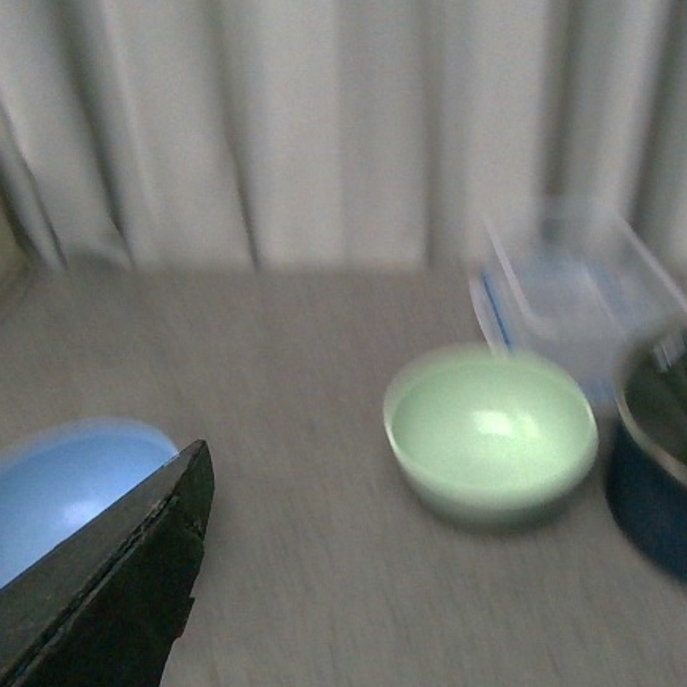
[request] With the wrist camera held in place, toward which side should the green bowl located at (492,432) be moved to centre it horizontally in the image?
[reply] left
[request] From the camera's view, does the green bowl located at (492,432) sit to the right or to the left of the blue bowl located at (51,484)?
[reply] right
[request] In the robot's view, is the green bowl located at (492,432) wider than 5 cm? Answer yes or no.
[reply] Yes.
